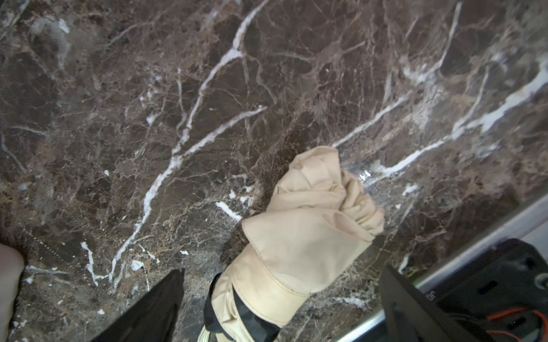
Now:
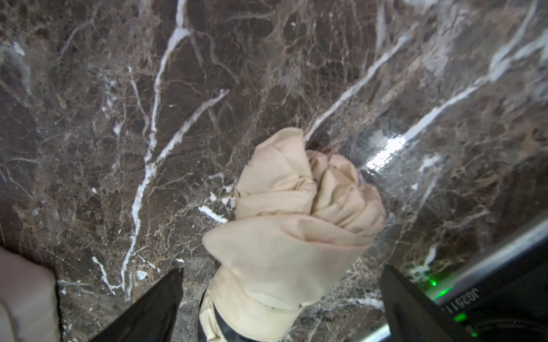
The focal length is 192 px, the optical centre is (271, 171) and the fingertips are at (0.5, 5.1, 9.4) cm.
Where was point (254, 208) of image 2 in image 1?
[295, 202]
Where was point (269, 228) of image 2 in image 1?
[310, 217]
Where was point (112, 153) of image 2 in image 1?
[139, 140]
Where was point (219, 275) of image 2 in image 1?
[240, 262]
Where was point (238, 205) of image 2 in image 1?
[274, 200]
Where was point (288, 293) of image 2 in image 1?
[310, 275]
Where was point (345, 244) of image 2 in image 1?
[360, 237]
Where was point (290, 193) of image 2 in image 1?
[328, 193]
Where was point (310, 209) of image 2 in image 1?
[339, 208]
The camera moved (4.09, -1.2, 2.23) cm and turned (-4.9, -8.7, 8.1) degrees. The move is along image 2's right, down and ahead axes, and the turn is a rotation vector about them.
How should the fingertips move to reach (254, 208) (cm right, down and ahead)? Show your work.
Match in image 1: (295, 202)
Lens distortion: small
Corrected for the turn = (295, 202) rotated by (4.9, 8.7, -8.1) degrees = (328, 180)
Parallax in x = 328 - 254 = 74 px
Pixels from centre = 328 - 271 = 57 px
Depth = (focal length × move right - pixels from centre × move ahead) / parallax = (192 × 4.09 - 57 × 2.23) / 74 = (785.28 - 127.11) / 74 = 658.17 / 74 = 8.9 cm
Right of the camera = (x - centre x) × depth / focal length = (254 - 271) × 8.9 / 192 = -0.8 cm
Down from the camera = (y - centre y) × depth / focal length = (208 - 171) × 8.9 / 192 = 1.7 cm
Offset = (right, down, depth) - fingertips = (-0.8, 1.7, 8.9) - (0.5, 5.1, 9.4) = (-1.3, -3.4, -0.5) cm
Between the fingers? no
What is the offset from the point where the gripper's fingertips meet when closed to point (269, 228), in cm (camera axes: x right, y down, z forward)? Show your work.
Match in image 1: (310, 217)
Lens distortion: small
Corrected for the turn = (310, 217) rotated by (4.9, 8.7, -8.1) degrees = (346, 193)
Parallax in x = 346 - 269 = 77 px
Pixels from centre = 346 - 271 = 75 px
Depth = (focal length × move right - pixels from centre × move ahead) / parallax = (192 × 4.09 - 75 × 2.23) / 77 = (785.28 - 167.25) / 77 = 618.03 / 77 = 8.0 cm
Right of the camera ≈ -0.1 cm
Down from the camera ≈ 2.2 cm
Offset = (right, down, depth) - fingertips = (-0.1, 2.2, 8.0) - (0.5, 5.1, 9.4) = (-0.6, -2.9, -1.4) cm
Between the fingers? no
